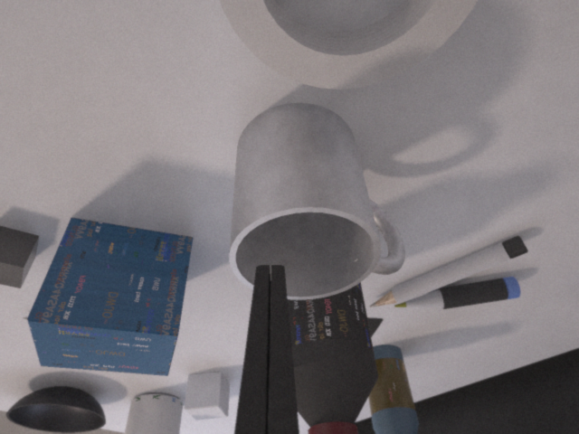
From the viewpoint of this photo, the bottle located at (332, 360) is 245 mm away.
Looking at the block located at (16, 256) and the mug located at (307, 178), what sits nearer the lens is the mug.
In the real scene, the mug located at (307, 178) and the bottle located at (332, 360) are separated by 122 mm, point to point.
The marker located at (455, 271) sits 332 mm from the camera.
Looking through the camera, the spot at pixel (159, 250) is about 286 mm away.
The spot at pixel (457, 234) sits 315 mm from the camera.
